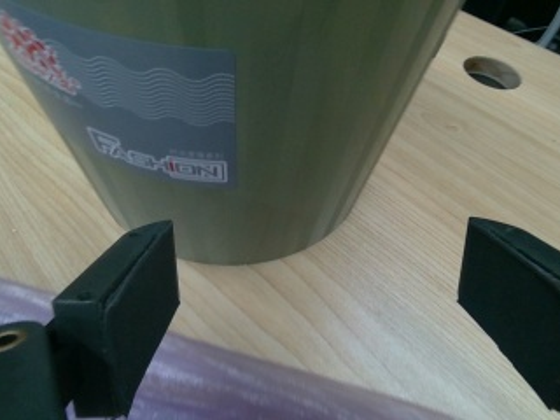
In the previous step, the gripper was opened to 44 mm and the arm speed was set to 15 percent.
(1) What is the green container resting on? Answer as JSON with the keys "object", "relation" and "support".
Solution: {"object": "green container", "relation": "on", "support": "wooden table"}
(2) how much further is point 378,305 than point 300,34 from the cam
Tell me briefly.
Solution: About 3.6 inches further away.
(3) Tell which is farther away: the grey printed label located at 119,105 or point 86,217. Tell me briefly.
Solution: Point 86,217, it's more distant.
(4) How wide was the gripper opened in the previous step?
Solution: The gripper was opened to 44 mm.
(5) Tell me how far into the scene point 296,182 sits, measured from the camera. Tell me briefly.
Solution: The depth is 5.6 inches.
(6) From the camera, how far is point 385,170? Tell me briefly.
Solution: It's roughly 9.5 inches from the lens.
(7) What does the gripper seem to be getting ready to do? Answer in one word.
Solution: Grasping
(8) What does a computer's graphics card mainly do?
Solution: A graphics card mainly produces the images that are shown on the screen.
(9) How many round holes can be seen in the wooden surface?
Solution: There is one round hole in the wooden surface.
